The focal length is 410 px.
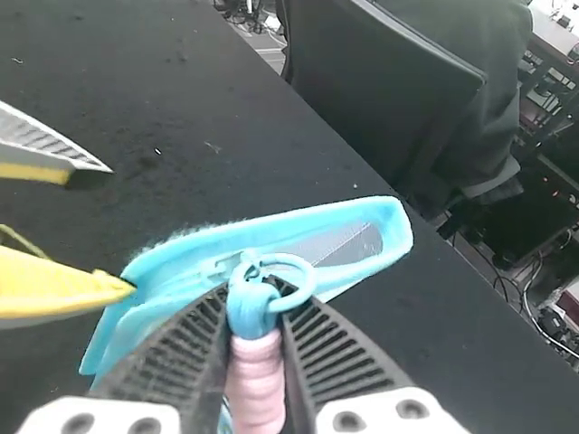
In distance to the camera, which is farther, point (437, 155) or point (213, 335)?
point (437, 155)

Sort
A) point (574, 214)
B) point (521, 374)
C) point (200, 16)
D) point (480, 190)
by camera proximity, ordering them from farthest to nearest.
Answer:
point (574, 214)
point (480, 190)
point (200, 16)
point (521, 374)

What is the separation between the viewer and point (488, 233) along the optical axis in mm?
1422

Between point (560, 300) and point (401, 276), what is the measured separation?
3.819 ft

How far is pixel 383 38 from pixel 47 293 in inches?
22.71

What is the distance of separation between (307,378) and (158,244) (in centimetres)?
30.8

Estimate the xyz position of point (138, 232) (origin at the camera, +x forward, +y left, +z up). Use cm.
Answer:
(37.6, 13.3, -1.9)

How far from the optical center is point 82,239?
1.165 ft

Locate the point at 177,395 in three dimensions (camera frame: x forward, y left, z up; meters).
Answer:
(0.082, 0.021, -0.037)

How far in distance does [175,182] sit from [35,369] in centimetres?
20.8

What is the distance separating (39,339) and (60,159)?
0.619 feet

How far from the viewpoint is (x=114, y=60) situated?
1.695 feet

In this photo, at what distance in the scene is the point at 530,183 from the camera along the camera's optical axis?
1.27 m

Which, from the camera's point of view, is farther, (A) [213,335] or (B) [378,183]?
(B) [378,183]

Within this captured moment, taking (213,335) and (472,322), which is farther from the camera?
(472,322)

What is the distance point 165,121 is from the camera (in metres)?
0.48

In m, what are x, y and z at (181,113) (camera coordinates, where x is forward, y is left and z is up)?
(0.495, 0.124, 0.119)

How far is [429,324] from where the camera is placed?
16.41 inches

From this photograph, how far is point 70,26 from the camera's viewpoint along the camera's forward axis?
1.740ft

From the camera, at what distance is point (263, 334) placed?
0.374 feet

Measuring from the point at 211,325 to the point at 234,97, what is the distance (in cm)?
48.0

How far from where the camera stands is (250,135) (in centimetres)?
51.0

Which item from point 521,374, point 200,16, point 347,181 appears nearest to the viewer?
point 521,374
